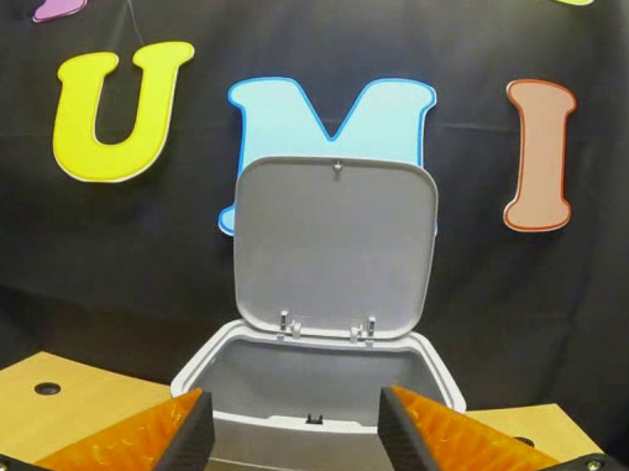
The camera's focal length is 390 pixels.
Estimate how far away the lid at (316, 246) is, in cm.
38.0
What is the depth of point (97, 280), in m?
0.680
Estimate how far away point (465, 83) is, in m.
0.571
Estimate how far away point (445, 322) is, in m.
0.624
